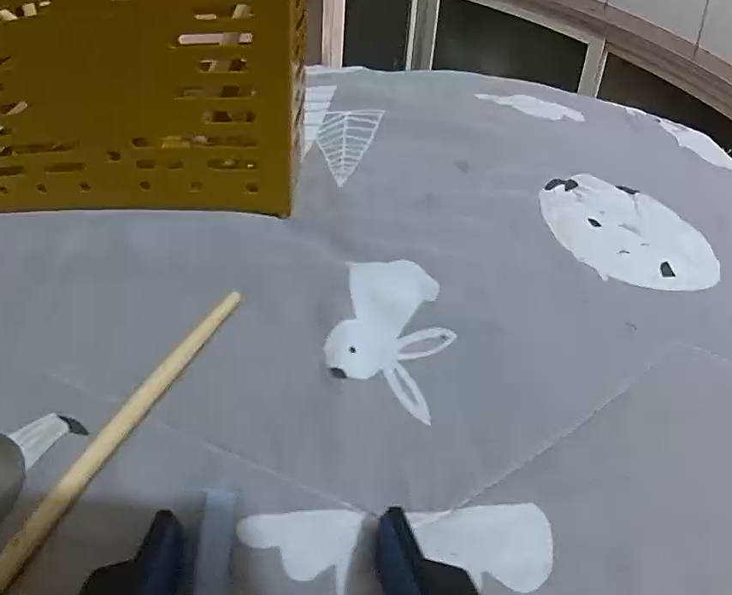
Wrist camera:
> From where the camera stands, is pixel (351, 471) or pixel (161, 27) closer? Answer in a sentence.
I'd say pixel (351, 471).
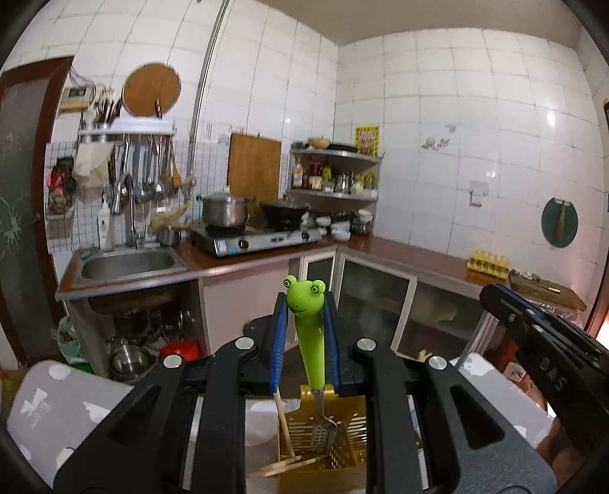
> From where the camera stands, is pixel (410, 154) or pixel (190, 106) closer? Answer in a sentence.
I'd say pixel (190, 106).
